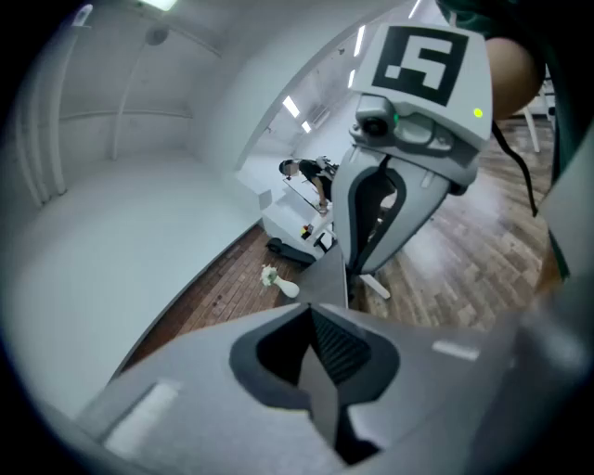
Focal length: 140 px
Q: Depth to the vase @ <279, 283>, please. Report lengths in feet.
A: 3.3 ft
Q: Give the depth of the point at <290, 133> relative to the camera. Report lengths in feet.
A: 13.8 ft
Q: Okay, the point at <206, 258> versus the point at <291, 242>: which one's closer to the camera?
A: the point at <206, 258>
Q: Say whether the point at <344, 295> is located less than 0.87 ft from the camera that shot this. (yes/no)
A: no
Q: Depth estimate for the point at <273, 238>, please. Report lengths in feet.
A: 5.4 ft
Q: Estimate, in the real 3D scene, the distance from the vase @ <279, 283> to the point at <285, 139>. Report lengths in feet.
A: 16.5 ft
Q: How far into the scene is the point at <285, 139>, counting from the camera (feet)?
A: 14.3 ft
